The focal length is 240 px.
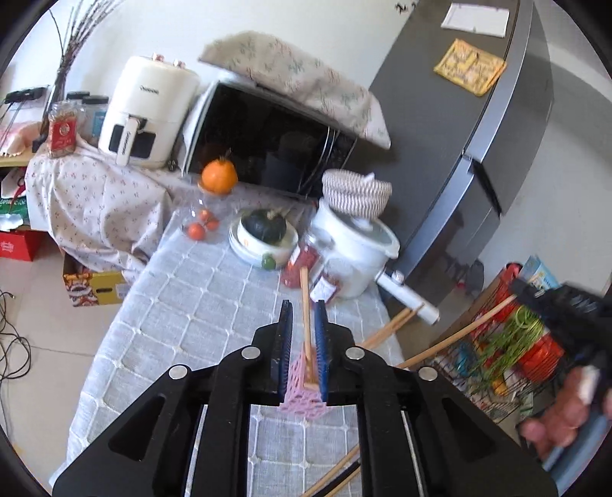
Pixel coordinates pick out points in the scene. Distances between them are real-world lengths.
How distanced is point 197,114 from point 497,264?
3.068 meters

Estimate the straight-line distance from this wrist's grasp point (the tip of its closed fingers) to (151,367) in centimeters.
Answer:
29.3

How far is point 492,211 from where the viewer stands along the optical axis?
2.741 ft

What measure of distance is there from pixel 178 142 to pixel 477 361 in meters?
0.982

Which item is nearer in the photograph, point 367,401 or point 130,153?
point 367,401

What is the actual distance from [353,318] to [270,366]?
1.720 feet

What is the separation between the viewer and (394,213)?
77.0 cm

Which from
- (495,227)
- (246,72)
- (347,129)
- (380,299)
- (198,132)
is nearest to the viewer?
(246,72)

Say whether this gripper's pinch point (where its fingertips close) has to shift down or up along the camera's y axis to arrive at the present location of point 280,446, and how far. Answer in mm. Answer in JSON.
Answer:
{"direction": "down", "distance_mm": 245}

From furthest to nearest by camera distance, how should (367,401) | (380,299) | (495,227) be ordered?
1. (495,227)
2. (380,299)
3. (367,401)

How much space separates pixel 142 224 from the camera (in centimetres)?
53.5

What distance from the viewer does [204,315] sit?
1.259 feet

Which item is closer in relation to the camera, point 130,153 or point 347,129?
point 130,153

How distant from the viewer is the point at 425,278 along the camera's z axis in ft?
2.725

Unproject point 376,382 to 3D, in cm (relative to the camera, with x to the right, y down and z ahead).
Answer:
(2.2, 4.1, 6.3)

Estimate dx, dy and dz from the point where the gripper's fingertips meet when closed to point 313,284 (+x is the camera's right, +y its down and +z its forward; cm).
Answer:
(1.7, 4.3, 40.5)

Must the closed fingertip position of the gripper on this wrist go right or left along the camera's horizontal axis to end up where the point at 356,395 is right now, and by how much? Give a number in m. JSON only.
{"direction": "right", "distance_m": 0.017}

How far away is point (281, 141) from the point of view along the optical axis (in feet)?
1.925

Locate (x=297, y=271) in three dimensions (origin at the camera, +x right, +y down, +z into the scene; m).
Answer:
(-0.018, 0.048, 0.537)

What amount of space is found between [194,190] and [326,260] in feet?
1.273

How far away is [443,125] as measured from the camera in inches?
23.88

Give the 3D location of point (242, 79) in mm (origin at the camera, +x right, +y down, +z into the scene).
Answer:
(-147, -394, 426)

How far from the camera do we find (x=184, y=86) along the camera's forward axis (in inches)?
17.11

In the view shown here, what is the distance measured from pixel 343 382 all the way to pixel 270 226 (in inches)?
19.75

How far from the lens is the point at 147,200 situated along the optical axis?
19.60 inches

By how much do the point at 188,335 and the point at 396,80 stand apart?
43.59 inches

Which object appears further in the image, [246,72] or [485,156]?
[485,156]
